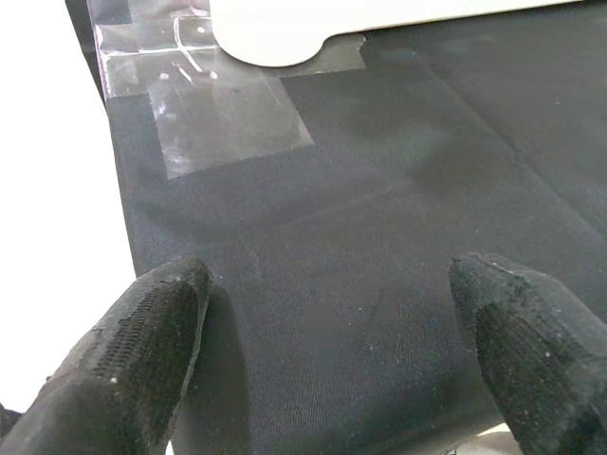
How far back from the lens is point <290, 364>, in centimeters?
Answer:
10.4cm
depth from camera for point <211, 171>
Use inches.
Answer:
5.8in
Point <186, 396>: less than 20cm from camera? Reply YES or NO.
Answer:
YES
